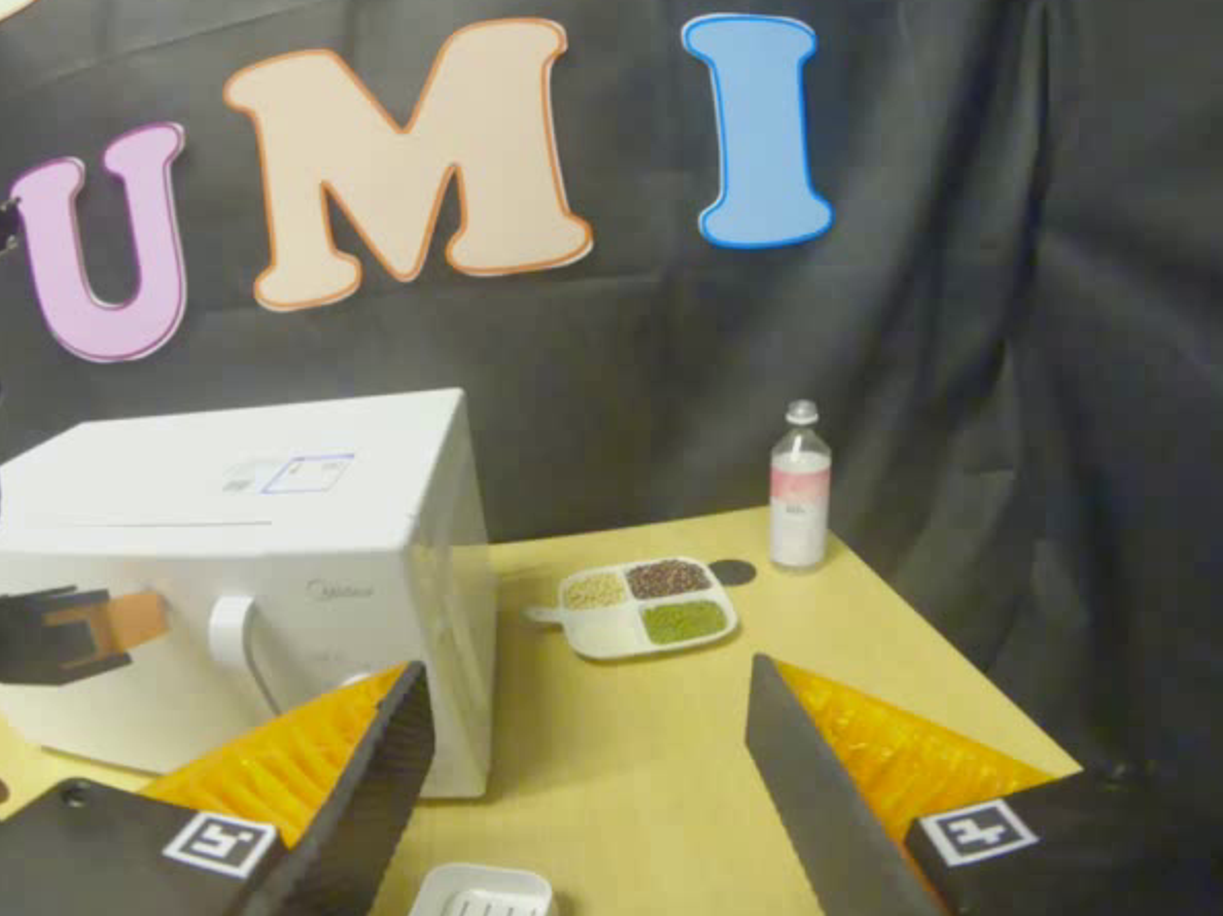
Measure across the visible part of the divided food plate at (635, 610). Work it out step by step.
Physical span: about 17.1 cm
Opposite edges: (545, 622), (727, 596)
Span in the image = sqrt((727 - 545)^2 + (622 - 596)^2) = 184 px
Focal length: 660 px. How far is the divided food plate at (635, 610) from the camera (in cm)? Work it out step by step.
Distance = focal length * physical span / span in the image = 660 * 17.1 / 184 = 61.3 cm
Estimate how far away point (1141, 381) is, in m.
0.593
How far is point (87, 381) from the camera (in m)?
0.642
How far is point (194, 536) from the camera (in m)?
0.298
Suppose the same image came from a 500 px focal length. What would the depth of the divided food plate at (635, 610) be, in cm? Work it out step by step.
Distance = focal length * physical span / span in the image = 500 * 17.1 / 184 = 46.5 cm
